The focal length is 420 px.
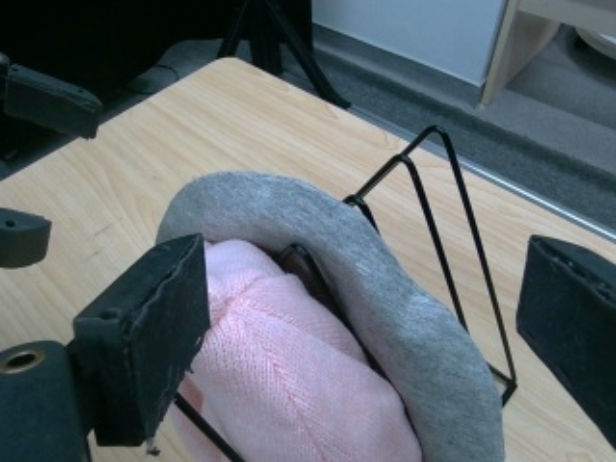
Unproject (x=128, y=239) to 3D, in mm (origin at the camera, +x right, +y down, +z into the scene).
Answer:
(-166, 8, 395)

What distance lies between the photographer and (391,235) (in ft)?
1.222

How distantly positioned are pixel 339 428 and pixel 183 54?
1.879 metres

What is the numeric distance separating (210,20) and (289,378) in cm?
179.4

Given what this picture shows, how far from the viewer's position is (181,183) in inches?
17.08

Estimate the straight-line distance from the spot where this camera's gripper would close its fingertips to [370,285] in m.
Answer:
0.036

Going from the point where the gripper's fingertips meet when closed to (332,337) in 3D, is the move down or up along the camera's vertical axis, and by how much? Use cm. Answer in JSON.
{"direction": "down", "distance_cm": 3.0}

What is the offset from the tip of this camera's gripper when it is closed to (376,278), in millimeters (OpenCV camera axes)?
(10, 10, 32)

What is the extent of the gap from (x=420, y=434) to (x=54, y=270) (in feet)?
1.157

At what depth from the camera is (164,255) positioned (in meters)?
0.084

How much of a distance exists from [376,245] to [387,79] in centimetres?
150.4

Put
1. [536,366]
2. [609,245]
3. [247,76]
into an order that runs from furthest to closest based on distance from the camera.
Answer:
1. [247,76]
2. [609,245]
3. [536,366]

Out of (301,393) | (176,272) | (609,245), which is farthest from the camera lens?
(609,245)

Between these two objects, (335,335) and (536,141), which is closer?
(335,335)

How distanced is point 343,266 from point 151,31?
165.1 cm

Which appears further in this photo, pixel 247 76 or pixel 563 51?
pixel 563 51

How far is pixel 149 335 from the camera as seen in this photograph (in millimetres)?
67

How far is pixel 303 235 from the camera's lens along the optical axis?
15.4 cm

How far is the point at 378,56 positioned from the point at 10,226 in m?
1.563

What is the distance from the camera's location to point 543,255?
0.082 m

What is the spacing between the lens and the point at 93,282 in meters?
0.370

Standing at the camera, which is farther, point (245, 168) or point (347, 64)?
point (347, 64)

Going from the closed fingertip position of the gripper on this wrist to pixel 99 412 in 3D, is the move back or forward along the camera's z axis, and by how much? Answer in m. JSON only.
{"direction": "back", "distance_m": 0.047}

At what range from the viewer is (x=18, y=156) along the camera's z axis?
55.50 inches

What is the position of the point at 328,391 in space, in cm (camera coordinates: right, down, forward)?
(0.6, 4.7, 12.2)

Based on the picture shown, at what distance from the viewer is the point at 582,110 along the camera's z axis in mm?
1315

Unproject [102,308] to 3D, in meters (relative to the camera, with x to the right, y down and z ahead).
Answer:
(-0.031, 0.012, 0.064)
